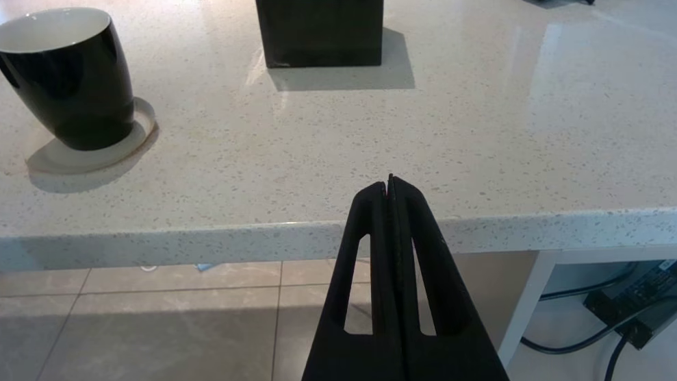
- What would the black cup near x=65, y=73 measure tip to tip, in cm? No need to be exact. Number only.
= 12
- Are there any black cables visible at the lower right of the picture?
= Yes, black cables can be seen at the lower right.
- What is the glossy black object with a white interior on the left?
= It is a cup.
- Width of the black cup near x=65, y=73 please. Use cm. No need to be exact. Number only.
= 8
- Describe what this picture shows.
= A black gripper points toward a pale speckled countertop holding a black cup on a round coaster and a black boxy object, with a tiled floor and black cables visible below.
